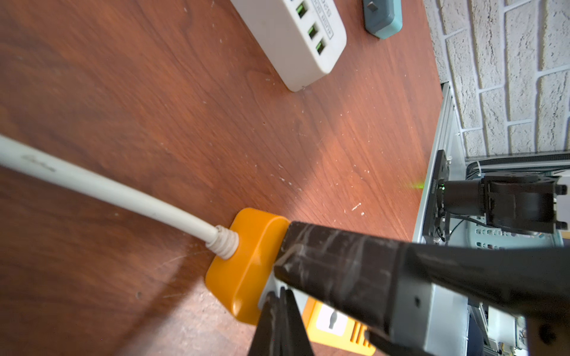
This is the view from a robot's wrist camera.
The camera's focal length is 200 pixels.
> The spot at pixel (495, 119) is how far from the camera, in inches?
about 22.0 in
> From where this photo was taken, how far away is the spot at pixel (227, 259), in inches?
about 3.8 in
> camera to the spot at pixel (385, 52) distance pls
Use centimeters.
about 24.9 cm
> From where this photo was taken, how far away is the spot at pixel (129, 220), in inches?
about 3.3 in
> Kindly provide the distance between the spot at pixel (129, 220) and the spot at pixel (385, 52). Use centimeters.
about 30.4 cm
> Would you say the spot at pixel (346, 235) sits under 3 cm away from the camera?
no
